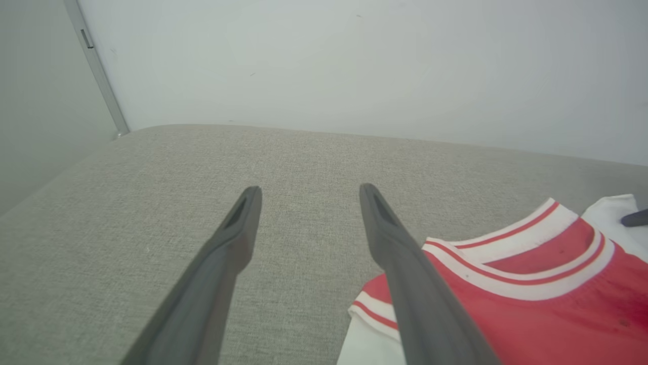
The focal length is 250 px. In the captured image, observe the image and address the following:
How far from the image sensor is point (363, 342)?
149 mm

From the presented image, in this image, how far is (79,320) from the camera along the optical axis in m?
0.151

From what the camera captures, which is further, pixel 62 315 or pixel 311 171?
pixel 311 171

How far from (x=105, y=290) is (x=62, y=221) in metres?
0.109

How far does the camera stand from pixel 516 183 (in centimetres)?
29.3

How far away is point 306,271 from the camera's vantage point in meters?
0.185

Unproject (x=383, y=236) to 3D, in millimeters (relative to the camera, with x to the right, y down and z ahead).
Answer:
(19, 19, 78)

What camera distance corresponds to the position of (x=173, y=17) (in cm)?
46.4

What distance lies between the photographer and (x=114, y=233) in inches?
8.16

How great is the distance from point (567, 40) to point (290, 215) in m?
0.600

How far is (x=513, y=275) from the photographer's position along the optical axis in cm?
17.8

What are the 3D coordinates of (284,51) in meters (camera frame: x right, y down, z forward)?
(-0.074, -0.243, 0.486)

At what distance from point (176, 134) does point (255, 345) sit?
335 millimetres

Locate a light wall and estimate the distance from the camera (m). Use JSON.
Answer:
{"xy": [355, 61], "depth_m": 0.485}

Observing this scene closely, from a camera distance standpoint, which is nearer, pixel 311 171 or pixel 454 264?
pixel 454 264

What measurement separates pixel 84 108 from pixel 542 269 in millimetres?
766

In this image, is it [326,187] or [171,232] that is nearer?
[171,232]

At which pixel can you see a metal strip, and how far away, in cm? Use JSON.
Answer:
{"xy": [95, 66], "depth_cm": 51.0}

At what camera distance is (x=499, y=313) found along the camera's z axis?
16.2 centimetres
